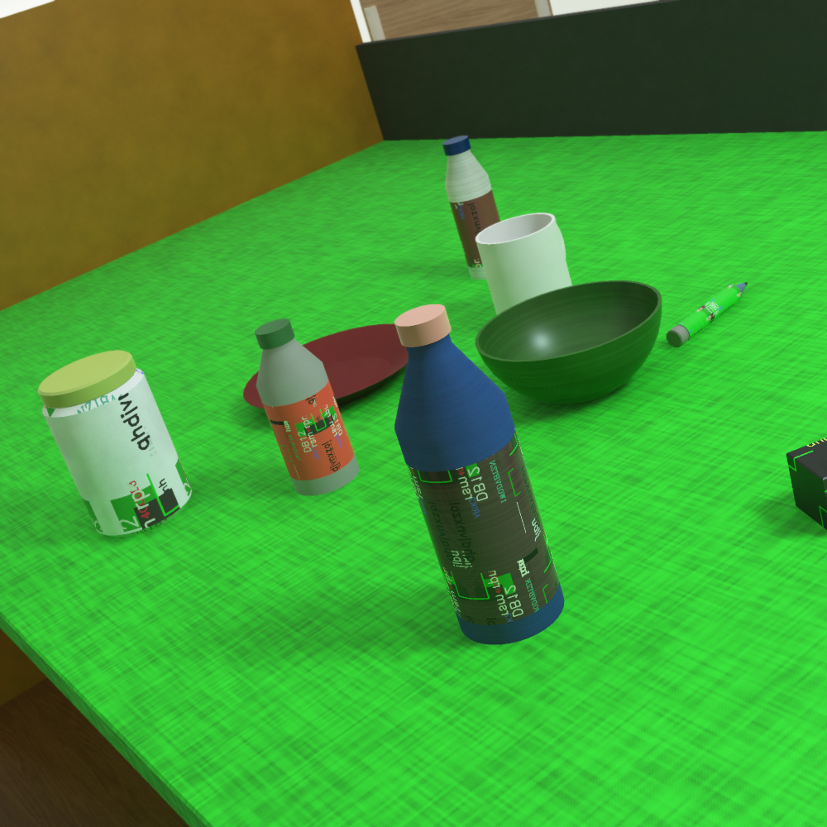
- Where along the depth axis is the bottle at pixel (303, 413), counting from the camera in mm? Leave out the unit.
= 978
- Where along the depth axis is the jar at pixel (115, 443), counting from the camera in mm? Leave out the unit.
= 1003
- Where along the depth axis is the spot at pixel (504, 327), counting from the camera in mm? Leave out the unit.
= 1086
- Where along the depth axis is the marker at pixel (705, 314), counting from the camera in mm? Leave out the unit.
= 1078
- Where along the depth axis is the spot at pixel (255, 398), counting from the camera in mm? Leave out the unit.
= 1205
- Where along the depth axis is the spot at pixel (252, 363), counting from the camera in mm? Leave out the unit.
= 1365
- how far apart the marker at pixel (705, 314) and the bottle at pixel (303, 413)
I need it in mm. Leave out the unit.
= 372
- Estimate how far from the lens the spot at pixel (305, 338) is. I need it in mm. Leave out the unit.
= 1389
